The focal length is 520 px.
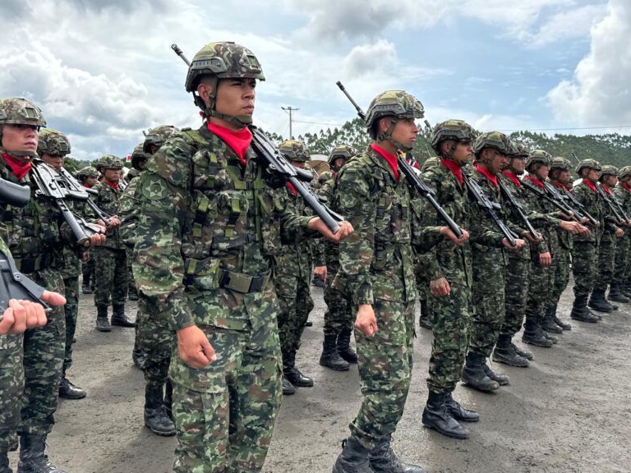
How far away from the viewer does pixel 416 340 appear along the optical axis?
7023mm

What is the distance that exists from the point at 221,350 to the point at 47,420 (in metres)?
1.96

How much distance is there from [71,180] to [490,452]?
13.8ft

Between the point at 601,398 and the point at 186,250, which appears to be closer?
the point at 186,250

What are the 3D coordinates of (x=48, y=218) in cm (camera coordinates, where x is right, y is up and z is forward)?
(-200, 14, 405)

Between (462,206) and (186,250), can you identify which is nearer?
(186,250)

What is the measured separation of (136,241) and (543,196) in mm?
6497

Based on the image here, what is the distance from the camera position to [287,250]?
535cm

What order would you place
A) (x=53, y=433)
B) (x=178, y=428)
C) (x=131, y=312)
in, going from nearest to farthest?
(x=178, y=428), (x=53, y=433), (x=131, y=312)

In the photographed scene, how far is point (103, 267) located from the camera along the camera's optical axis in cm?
772

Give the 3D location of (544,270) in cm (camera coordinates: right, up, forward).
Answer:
(315, -47, 692)

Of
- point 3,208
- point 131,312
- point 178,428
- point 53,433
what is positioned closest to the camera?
point 178,428

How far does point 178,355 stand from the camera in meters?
2.51

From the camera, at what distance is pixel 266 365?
258cm

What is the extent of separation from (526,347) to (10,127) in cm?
618

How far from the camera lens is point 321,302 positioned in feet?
32.4

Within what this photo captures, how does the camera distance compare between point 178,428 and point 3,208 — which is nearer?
point 178,428

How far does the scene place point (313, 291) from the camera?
1081 cm

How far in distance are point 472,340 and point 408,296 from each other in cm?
206

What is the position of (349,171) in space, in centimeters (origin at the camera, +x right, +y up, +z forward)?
(23, 44, 348)

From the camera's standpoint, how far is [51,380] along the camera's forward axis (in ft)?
12.1

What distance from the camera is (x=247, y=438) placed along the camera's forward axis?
2524 millimetres

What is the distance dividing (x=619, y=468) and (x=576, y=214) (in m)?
4.75
